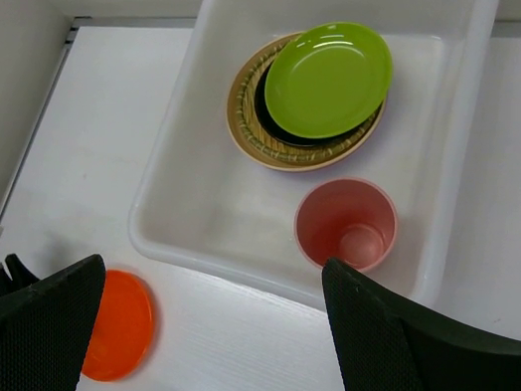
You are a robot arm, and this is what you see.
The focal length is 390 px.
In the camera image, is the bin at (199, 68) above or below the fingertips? above
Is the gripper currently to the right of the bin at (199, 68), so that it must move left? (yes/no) yes
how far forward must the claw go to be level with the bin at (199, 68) 0.353 m
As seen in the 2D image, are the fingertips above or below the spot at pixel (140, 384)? above
